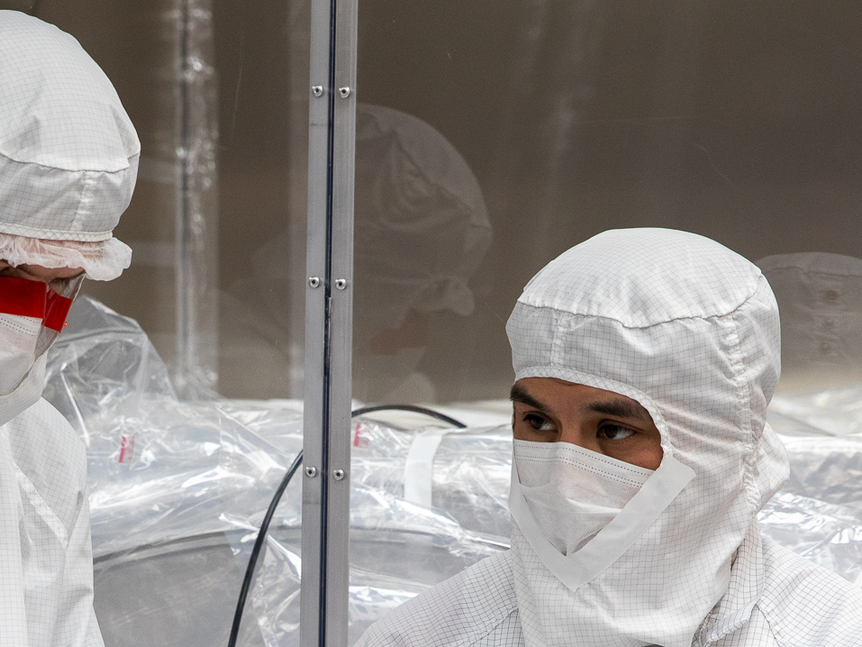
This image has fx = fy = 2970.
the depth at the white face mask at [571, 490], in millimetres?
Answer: ~2686 millimetres
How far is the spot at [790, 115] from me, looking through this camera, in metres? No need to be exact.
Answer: ~3.56 metres
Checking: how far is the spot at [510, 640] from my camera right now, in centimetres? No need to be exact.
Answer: ~278 centimetres
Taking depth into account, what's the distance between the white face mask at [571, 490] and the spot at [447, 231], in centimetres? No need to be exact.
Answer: ~82 centimetres
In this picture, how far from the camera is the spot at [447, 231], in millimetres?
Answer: ~3422 millimetres
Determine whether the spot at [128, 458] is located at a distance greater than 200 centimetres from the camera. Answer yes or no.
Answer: Yes
